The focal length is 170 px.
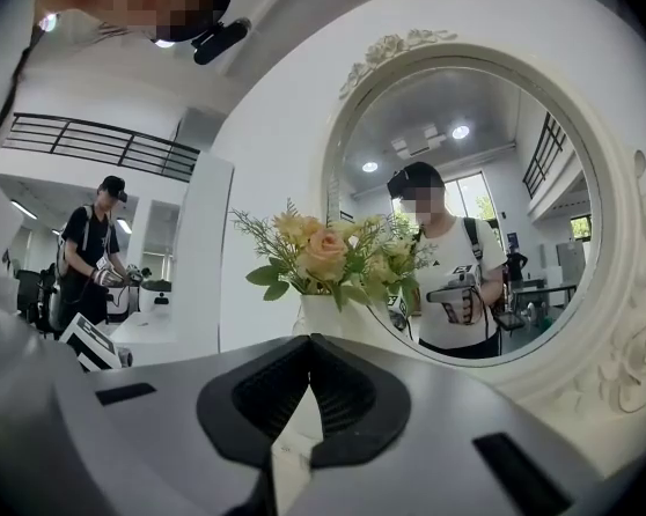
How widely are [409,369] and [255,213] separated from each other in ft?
2.367

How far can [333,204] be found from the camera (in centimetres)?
36.3

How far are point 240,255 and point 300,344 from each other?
732mm

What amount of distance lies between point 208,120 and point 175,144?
1457 millimetres

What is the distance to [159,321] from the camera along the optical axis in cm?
99.8

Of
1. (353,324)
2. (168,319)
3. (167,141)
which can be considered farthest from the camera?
(167,141)

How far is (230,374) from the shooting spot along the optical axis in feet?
0.198

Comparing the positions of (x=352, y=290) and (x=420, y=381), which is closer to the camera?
(x=420, y=381)

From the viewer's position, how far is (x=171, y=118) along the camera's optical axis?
2342mm

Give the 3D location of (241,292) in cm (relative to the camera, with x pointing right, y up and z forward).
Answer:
(-34.2, -14.8, 68.8)

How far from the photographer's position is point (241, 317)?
2.189ft

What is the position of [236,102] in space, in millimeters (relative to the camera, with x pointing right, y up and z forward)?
(-2153, 4001, 3215)

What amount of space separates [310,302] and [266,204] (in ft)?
1.657

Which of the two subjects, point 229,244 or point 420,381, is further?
point 229,244

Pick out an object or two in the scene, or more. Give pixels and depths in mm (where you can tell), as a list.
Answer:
- oval mirror (482, 219)
- flowers (325, 256): 175 mm

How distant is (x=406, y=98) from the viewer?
285mm

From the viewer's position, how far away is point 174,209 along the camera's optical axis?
245.1 centimetres

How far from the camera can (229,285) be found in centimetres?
79.3
